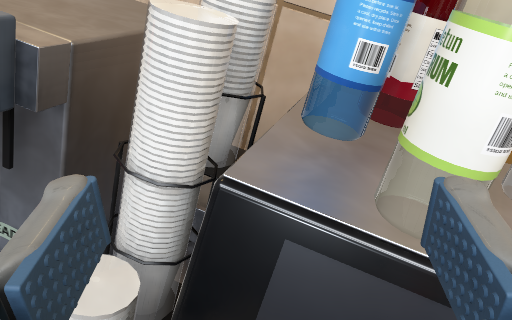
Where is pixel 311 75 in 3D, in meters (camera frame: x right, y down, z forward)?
(0.101, -0.154, 0.817)

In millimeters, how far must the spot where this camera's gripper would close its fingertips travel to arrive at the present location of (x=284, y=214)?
213

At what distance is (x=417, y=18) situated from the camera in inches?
20.71

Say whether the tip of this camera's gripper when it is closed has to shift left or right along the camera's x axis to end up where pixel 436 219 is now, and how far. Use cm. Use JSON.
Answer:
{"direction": "right", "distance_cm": 4.8}

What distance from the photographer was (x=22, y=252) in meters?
0.10

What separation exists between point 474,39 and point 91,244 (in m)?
0.27

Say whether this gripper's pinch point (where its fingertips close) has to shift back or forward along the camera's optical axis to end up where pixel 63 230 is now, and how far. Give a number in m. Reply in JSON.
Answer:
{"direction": "back", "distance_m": 0.024}

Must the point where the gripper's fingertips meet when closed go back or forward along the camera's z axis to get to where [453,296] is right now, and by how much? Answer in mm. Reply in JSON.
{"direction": "back", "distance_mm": 20}

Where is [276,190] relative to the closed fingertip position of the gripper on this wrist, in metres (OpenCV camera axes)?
(0.014, 0.010, 0.220)

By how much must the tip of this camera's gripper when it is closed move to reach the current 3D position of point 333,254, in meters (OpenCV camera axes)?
(0.056, 0.057, 0.204)

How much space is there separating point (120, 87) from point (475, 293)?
23.78 inches

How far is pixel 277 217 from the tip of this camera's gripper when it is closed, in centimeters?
21.4

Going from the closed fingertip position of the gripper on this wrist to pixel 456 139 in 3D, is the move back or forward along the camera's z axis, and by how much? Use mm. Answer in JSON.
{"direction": "forward", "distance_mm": 170}

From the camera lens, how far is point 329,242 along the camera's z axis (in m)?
0.34

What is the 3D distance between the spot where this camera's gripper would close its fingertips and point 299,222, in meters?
0.21

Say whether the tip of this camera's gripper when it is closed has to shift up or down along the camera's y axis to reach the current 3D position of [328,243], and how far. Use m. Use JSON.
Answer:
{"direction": "down", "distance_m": 0.049}

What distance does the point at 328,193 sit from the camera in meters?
0.37

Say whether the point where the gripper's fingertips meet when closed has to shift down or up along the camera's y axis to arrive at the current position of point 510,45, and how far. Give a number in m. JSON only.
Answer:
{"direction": "up", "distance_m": 0.085}

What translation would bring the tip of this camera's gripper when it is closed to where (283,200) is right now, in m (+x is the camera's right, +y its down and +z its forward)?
(0.019, 0.017, 0.214)

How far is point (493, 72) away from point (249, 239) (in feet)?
0.68
